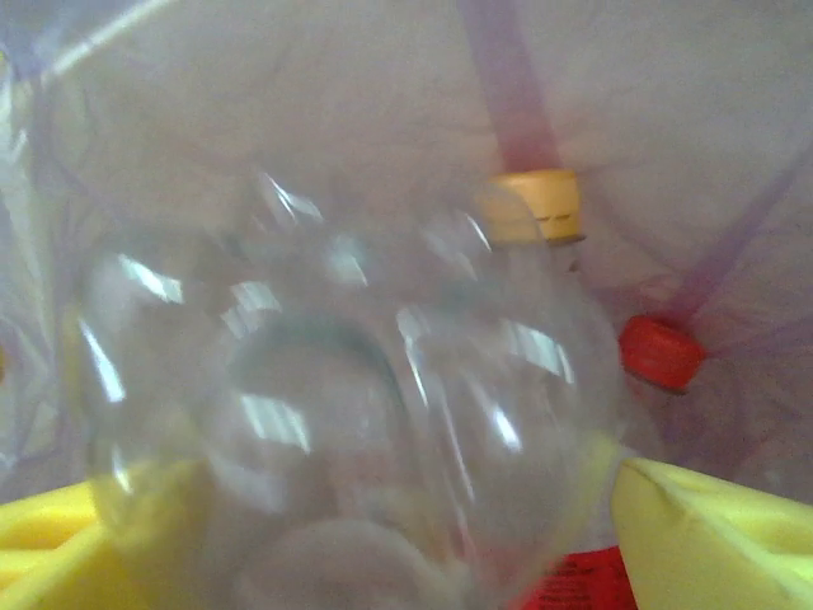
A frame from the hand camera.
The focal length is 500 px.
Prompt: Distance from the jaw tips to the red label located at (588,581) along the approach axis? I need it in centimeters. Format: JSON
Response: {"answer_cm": 0.7}

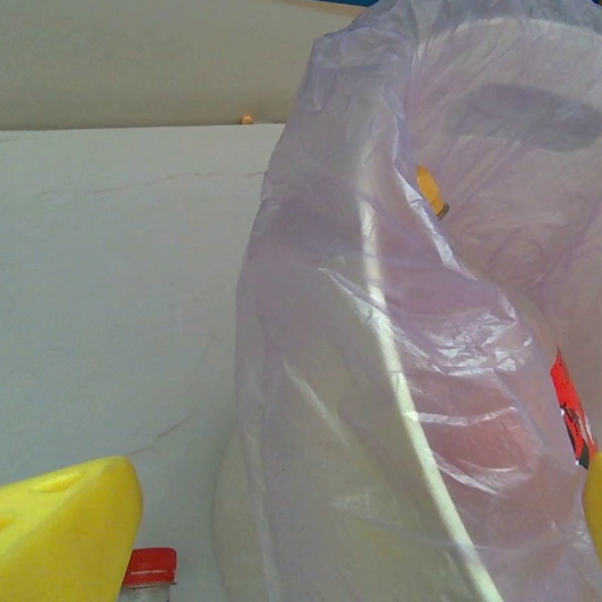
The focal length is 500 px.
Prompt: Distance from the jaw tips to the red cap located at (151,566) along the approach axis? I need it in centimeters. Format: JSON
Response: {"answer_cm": 10.9}

